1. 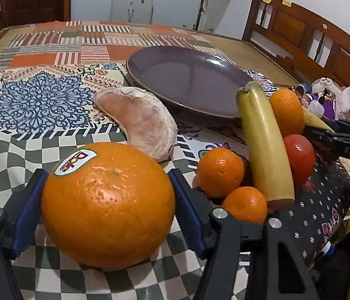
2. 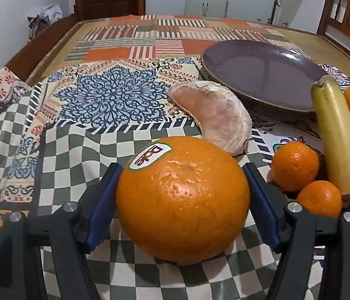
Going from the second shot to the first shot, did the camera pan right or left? Right
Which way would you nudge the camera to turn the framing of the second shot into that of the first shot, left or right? Right
